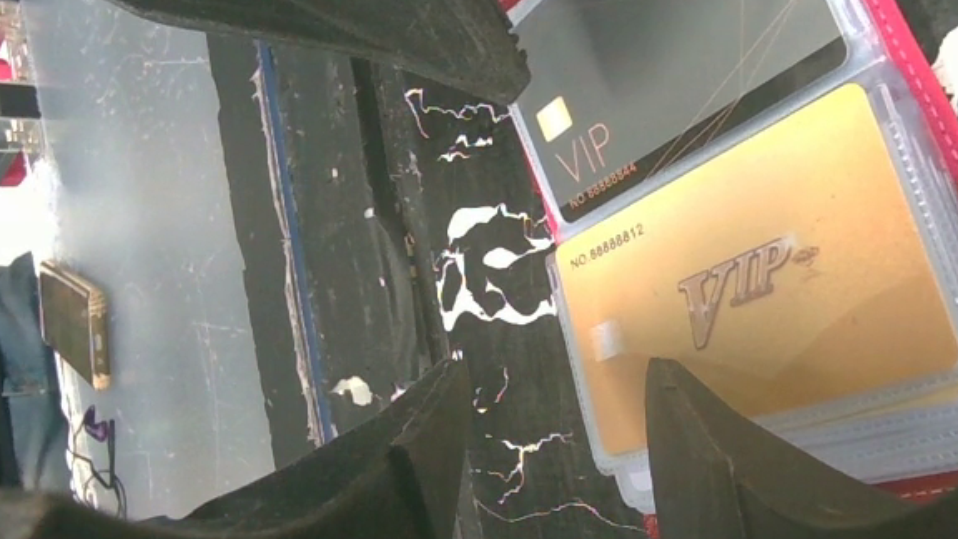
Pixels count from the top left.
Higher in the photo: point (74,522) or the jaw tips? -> The jaw tips are higher in the photo.
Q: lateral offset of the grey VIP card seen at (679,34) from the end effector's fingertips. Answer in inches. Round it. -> Around 1 in right.
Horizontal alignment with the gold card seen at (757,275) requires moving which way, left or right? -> From what I can see, right.
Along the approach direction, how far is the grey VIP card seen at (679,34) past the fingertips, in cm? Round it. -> 6 cm along the approach axis.
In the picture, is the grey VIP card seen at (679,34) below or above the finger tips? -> In the picture, the grey VIP card seen at (679,34) is above the finger tips.
